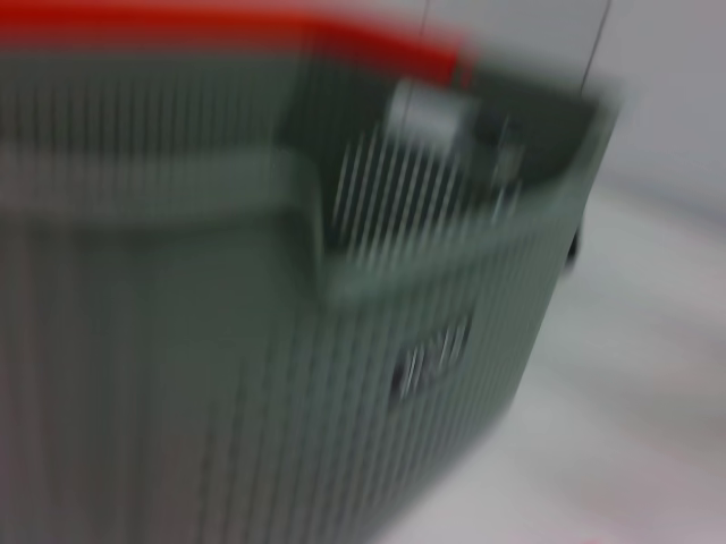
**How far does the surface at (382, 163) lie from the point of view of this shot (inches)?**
roughly 20.3 inches

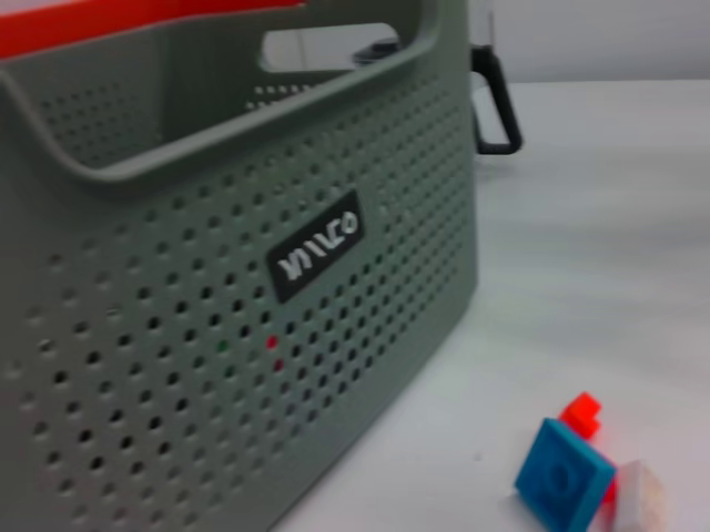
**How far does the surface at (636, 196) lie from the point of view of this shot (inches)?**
roughly 19.9 inches

